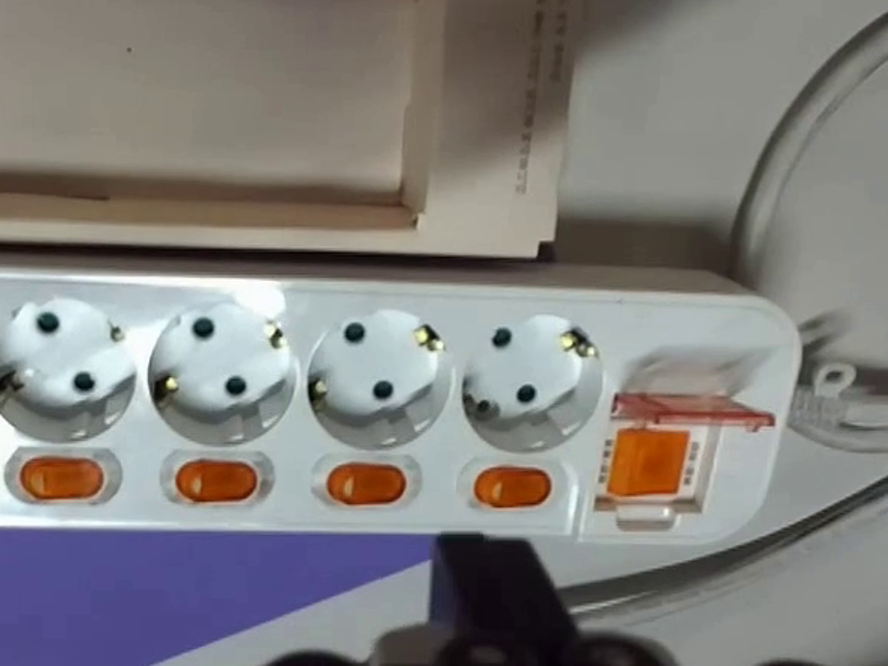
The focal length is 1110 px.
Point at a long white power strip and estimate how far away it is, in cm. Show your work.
Location: (142, 431)
Edge pixels: (189, 528), (194, 273)
Size in the image = √((194 − 189)² + (528 − 273)²) = 255 px
True size ≈ 7.2 cm
Depth = focal length × true size ÷ size in the image = 1110 × 7.2 ÷ 255 = 31.3 cm
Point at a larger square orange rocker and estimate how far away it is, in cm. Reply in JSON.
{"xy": [647, 464], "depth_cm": 31.7}
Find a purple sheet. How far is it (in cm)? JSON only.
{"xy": [41, 616], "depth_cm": 36.1}
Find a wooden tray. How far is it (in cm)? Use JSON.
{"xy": [494, 88], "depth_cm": 28.0}
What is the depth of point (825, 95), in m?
0.313
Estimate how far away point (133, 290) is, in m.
0.281
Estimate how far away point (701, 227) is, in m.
0.333
